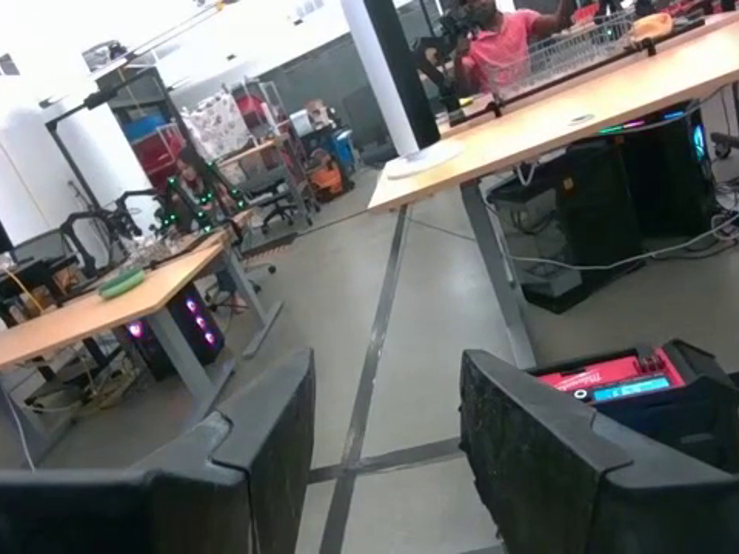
- How far into the scene is the spot at (225,68), counting from the camera?
- 4.95 m
- What is the distance between the camera and the spot at (679,240)?
- 2.10 m
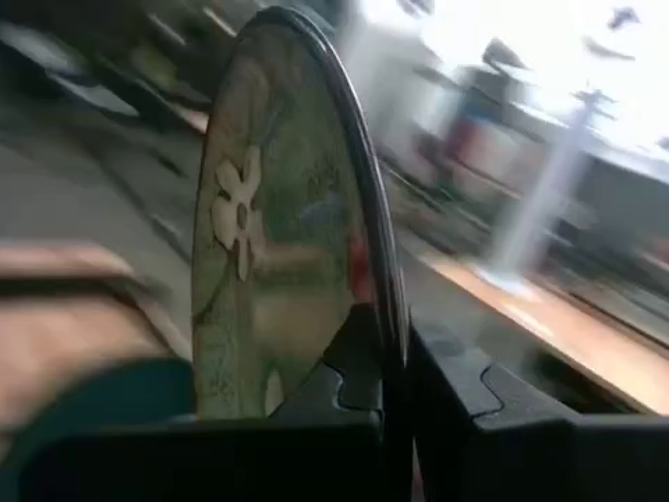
- How far into the scene is the spot at (280,268), counting from the camera?
- 0.17 m
- What is the distance between the camera and the spot at (2,202)?
- 3.00 m
